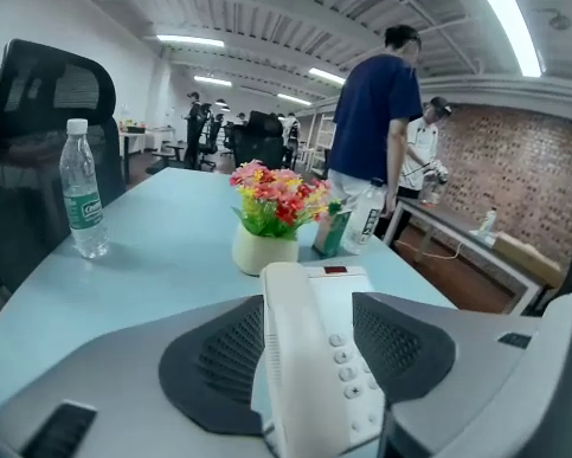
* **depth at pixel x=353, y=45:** 1999 mm.
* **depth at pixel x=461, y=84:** 1274 mm.
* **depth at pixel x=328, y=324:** 192 mm.
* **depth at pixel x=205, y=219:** 451 mm.
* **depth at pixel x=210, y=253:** 345 mm.
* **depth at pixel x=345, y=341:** 179 mm.
